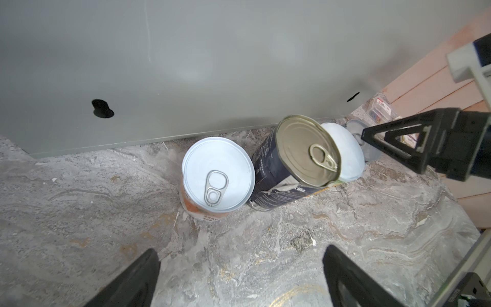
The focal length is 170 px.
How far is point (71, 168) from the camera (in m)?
0.18
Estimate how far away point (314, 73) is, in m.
0.21
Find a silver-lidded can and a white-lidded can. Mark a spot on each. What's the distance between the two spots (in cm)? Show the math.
Silver-lidded can: at (297, 158), depth ≈ 15.7 cm
White-lidded can: at (217, 179), depth ≈ 17.0 cm
Offset across the image ≈ 7.7 cm
Depth offset = 17.0 - 15.7 = 1.3 cm
Straight-line distance = √(offset across the image² + depth offset²) = √(7.7² + 1.3²) = 7.8 cm
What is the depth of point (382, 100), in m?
0.47
